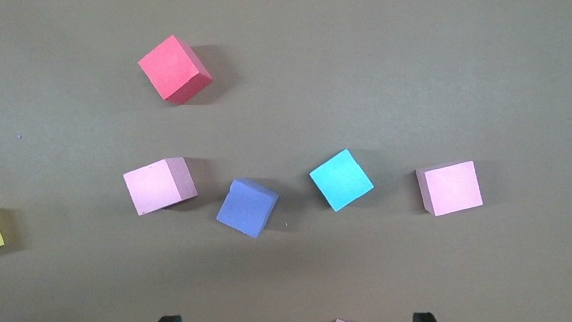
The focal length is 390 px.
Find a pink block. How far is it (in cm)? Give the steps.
Position in the image: (173, 66)
Opposite edges: (157, 46), (193, 94)
Span in pixels = √((193 - 157)² + (94 - 46)²) = 60 px
Physical span ≈ 7.5 cm
Depth = focal length × physical span / span in pixels = 390 × 7.5 / 60 = 48.8 cm
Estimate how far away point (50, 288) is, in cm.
58.7
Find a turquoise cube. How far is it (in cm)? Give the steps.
Position in the image: (340, 179)
Opposite edges: (328, 161), (354, 199)
Span in pixels = √((354 - 328)² + (199 - 161)²) = 46 px
Physical span ≈ 5.9 cm
Depth = focal length × physical span / span in pixels = 390 × 5.9 / 46 = 50.0 cm
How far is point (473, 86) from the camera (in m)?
0.54
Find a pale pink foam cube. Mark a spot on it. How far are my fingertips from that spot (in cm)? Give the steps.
Where the fingertips would meet: pixel (298, 318), depth ≈ 16.4 cm
Pale pink foam cube: pixel (162, 184), depth ≈ 50.5 cm
Forward = object depth - fingertip depth = 50.5 - 16.4 = 34.1 cm
Right of the fingertips ≈ -20.0 cm
Down from the fingertips ≈ -4.9 cm
Straight-line distance = √(forward² + right² + down²) = √(34.1² + (-20.0)² + (-4.9)²) = 39.8 cm
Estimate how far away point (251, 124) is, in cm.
55.7
